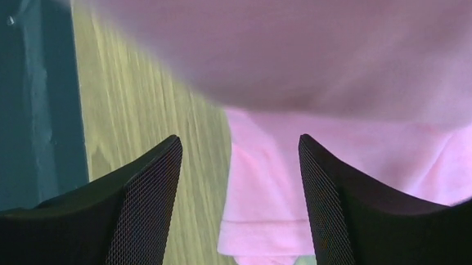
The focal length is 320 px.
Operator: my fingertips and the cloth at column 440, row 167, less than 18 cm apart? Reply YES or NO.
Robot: YES
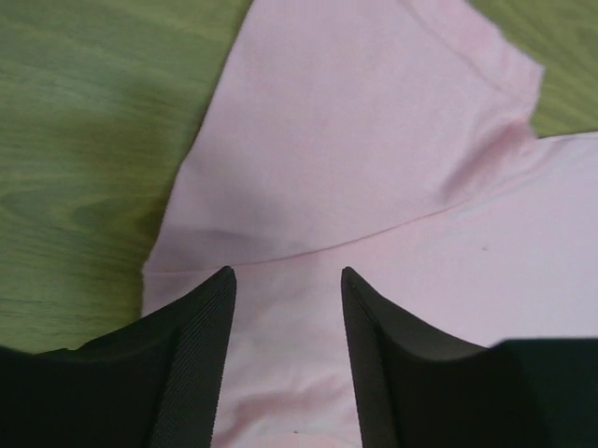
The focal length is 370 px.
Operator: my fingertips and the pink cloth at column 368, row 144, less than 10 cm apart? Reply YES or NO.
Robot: YES
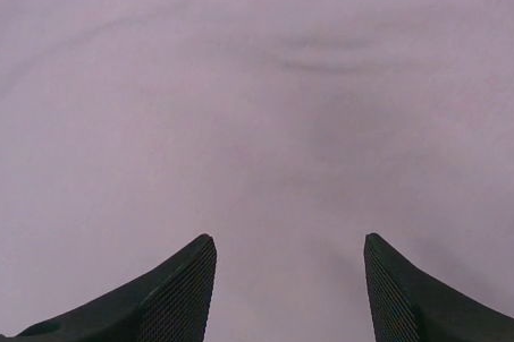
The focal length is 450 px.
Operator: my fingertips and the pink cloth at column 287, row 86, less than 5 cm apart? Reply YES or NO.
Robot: NO
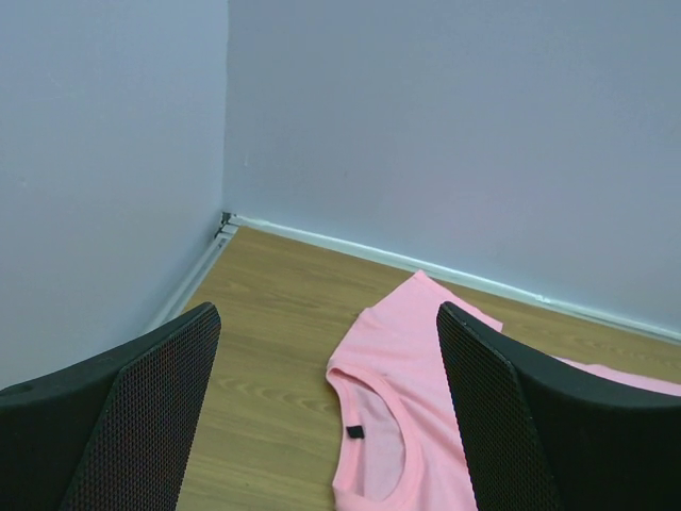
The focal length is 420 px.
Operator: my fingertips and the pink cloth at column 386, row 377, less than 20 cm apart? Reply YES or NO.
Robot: NO
